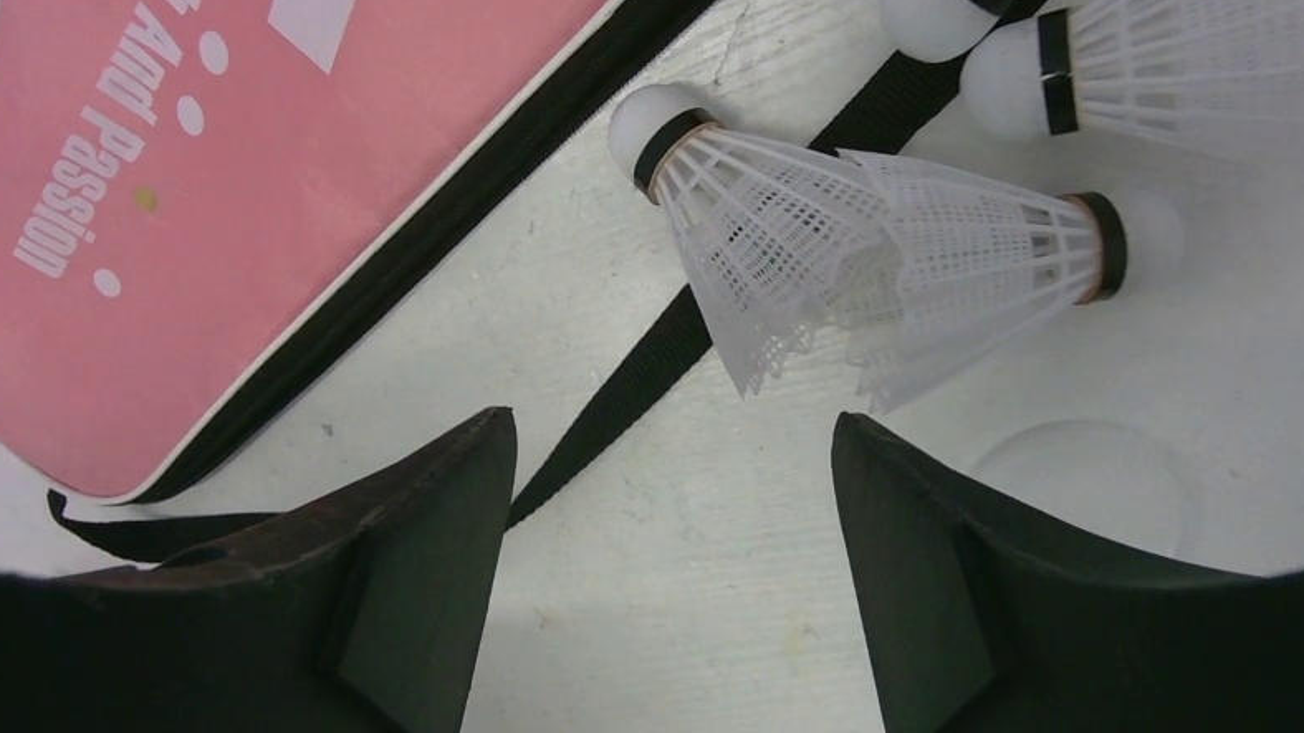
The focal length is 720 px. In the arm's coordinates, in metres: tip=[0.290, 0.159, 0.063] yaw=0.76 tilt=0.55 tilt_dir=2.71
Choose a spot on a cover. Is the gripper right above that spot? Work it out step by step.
Cover: at (206, 154)
Spot straight below the gripper: (726, 316)
Offset right in the picture: about -0.162 m
Offset up in the picture: about 0.044 m
Picture right, in the arm's axes = (cos(yaw), sin(yaw)) = (cos(0.76), sin(0.76)) = (0.725, 0.689)
Picture up, in the arm's axes = (-sin(yaw), cos(yaw)) = (-0.689, 0.725)
Move = offset right * picture right + offset up * picture up = -0.162 * (0.725, 0.689) + 0.044 * (-0.689, 0.725) = (-0.148, -0.080) m
Goal = tip + move = (0.290, 0.159) + (-0.148, -0.080) = (0.142, 0.079) m
Length of the move = sqrt((-0.148)^2 + (-0.080)^2) = 0.168 m
Lined up (within 0.02 m)? 0.168 >= 0.02, so no
